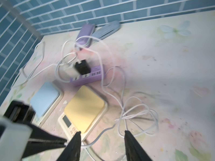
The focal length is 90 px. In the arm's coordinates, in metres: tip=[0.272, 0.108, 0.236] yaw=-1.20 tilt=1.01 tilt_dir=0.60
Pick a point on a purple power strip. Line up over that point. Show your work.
Purple power strip: at (88, 77)
Going straight down, the gripper lands at: (124, 136)
Gap right in the image ≈ -0.124 m
Gap up in the image ≈ 0.205 m
Image right, in the arm's axes = (cos(yaw), sin(yaw)) = (cos(-1.20), sin(-1.20)) = (0.362, -0.932)
Image up, in the arm's axes = (-sin(yaw), cos(yaw)) = (0.932, 0.362)
Move = gap right * image right + gap up * image up = -0.124 * (0.362, -0.932) + 0.205 * (0.932, 0.362) = (0.146, 0.190) m
Goal = tip + move = (0.272, 0.108) + (0.146, 0.190) = (0.418, 0.298) m
Distance to move = sqrt(0.146^2 + 0.190^2) = 0.240 m
Lined up already (within 0.02 m)? 0.240 >= 0.02, so no
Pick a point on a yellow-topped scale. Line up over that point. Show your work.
Yellow-topped scale: at (84, 107)
Going straight down, the gripper lands at: (124, 136)
Gap right in the image ≈ -0.129 m
Gap up in the image ≈ 0.087 m
Image right, in the arm's axes = (cos(yaw), sin(yaw)) = (cos(-1.20), sin(-1.20)) = (0.362, -0.932)
Image up, in the arm's axes = (-sin(yaw), cos(yaw)) = (0.932, 0.362)
Move = gap right * image right + gap up * image up = -0.129 * (0.362, -0.932) + 0.087 * (0.932, 0.362) = (0.034, 0.152) m
Goal = tip + move = (0.272, 0.108) + (0.034, 0.152) = (0.306, 0.260) m
Distance to move = sqrt(0.034^2 + 0.152^2) = 0.156 m
Lined up already (within 0.02 m)? 0.156 >= 0.02, so no
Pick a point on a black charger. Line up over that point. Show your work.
Black charger: at (82, 66)
Going straight down, the gripper lands at: (124, 136)
Gap right in the image ≈ -0.132 m
Gap up in the image ≈ 0.231 m
Image right, in the arm's axes = (cos(yaw), sin(yaw)) = (cos(-1.20), sin(-1.20)) = (0.362, -0.932)
Image up, in the arm's axes = (-sin(yaw), cos(yaw)) = (0.932, 0.362)
Move = gap right * image right + gap up * image up = -0.132 * (0.362, -0.932) + 0.231 * (0.932, 0.362) = (0.168, 0.207) m
Goal = tip + move = (0.272, 0.108) + (0.168, 0.207) = (0.440, 0.315) m
Distance to move = sqrt(0.168^2 + 0.207^2) = 0.267 m
Lined up already (within 0.02 m)? 0.267 >= 0.02, so no
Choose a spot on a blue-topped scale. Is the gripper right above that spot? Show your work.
Blue-topped scale: at (45, 100)
Going straight down, the gripper lands at: (124, 136)
Gap right in the image ≈ -0.334 m
Gap up in the image ≈ 0.132 m
Image right, in the arm's axes = (cos(yaw), sin(yaw)) = (cos(-1.20), sin(-1.20)) = (0.362, -0.932)
Image up, in the arm's axes = (-sin(yaw), cos(yaw)) = (0.932, 0.362)
Move = gap right * image right + gap up * image up = -0.334 * (0.362, -0.932) + 0.132 * (0.932, 0.362) = (0.002, 0.359) m
Goal = tip + move = (0.272, 0.108) + (0.002, 0.359) = (0.274, 0.467) m
Distance to move = sqrt(0.002^2 + 0.359^2) = 0.359 m
Lined up (within 0.02 m)? 0.359 >= 0.02, so no
